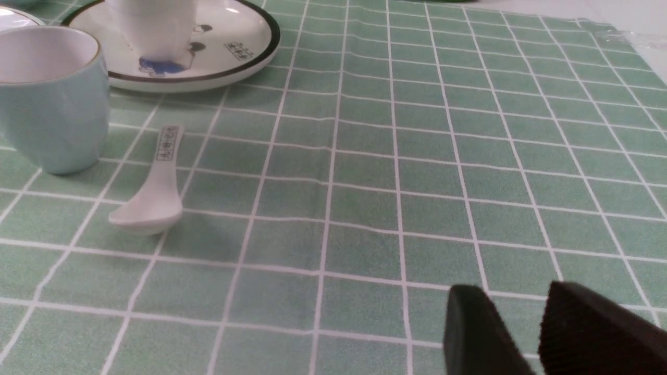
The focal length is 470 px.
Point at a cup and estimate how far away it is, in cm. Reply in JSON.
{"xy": [56, 48], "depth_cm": 30.1}
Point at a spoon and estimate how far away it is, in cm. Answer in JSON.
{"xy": [151, 212], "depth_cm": 27.1}
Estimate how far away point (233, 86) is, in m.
0.408
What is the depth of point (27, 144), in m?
0.282
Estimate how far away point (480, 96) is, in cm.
43.3
